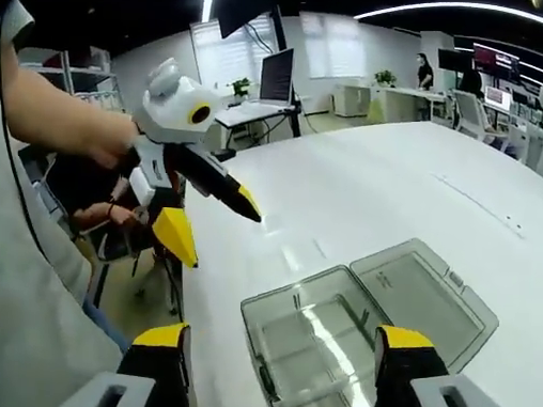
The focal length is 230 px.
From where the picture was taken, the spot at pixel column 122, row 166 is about 22.4 centimeters away.
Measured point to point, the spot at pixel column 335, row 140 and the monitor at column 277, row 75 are 38.2 centimeters apart.
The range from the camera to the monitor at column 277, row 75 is 82.6 centimeters.
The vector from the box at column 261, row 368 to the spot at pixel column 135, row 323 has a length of 138.8 centimeters.
